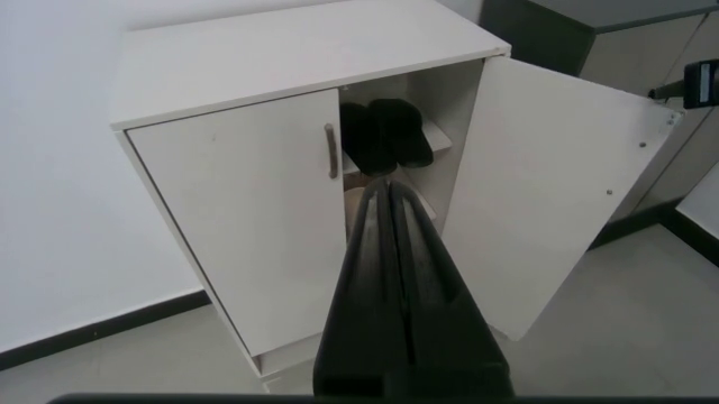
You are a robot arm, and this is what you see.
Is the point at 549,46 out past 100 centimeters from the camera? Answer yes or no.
No
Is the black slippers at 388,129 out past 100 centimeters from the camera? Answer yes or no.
No
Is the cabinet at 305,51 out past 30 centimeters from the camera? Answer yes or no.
Yes
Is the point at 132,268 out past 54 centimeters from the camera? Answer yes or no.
Yes
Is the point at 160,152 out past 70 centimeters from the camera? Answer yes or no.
No
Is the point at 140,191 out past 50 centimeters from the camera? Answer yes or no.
Yes
